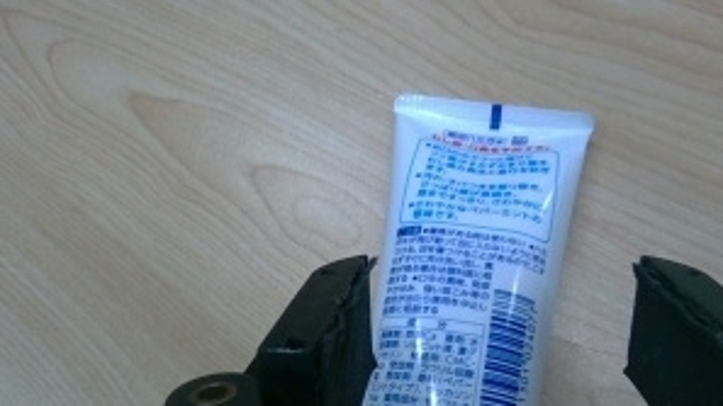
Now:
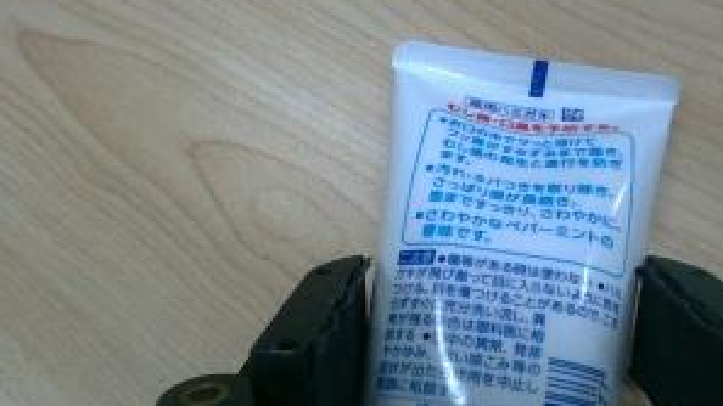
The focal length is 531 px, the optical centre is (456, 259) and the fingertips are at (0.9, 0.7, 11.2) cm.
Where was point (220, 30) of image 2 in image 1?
[272, 90]
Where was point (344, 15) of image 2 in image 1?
[360, 77]
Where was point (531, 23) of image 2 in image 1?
[493, 79]
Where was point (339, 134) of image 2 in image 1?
[356, 159]
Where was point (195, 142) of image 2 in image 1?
[254, 167]
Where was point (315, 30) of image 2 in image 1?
[339, 88]
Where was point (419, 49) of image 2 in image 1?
[413, 99]
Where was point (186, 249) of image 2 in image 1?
[247, 240]
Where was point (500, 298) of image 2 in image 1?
[463, 253]
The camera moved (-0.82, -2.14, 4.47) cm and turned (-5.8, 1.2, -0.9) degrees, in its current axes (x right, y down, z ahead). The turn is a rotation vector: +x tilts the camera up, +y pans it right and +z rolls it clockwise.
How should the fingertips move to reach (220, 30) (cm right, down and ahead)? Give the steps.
Same point in image 1: (272, 90)
Lens distortion: small
With the camera's turn undone = (272, 90) rotated by (5.8, -1.2, 0.9) degrees = (255, 24)
Shift in x = 255 − 220 = 35 px
Pixels from centre = 255 − 456 = -201 px
Depth = (focal length × move right − pixels from centre × move ahead) / shift = (531 × (-0.82) − (-201) × 4.47) / 35 = (-435.42 − (-898.47)) / 35 = 463.05 / 35 = 13.2 cm
Right of the camera = (x − centre x) × depth / focal length = (220 − 456) × 13.2 / 531 = -5.9 cm
Down from the camera = (y − centre y) × depth / focal length = (30 − 259) × 13.2 / 531 = -5.7 cm
Offset = (right, down, depth) − fingertips = (-5.9, -5.7, 13.2) − (0.9, 0.7, 11.2) = (-6.8, -6.4, 2.0) cm
Would closing now pinch that exact spot? no
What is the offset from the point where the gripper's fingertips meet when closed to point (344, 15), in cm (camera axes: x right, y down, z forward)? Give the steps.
Same point in image 1: (360, 77)
Lens distortion: small
With the camera's turn undone = (360, 77) rotated by (5.8, -1.2, 0.9) degrees = (348, 12)
Shift in x = 348 − 344 = 4 px, too small to triangulate
Depth ≈ 12.8 cm
Right of the camera = (x − centre x) × depth / focal length = (344 − 456) × 12.8 / 531 = -2.7 cm
Down from the camera = (y − centre y) × depth / focal length = (15 − 259) × 12.8 / 531 = -5.9 cm
Offset = (right, down, depth) − fingertips = (-2.7, -5.9, 12.8) − (0.9, 0.7, 11.2) = (-3.6, -6.6, 1.6) cm
Would closing now pinch that exact spot? no
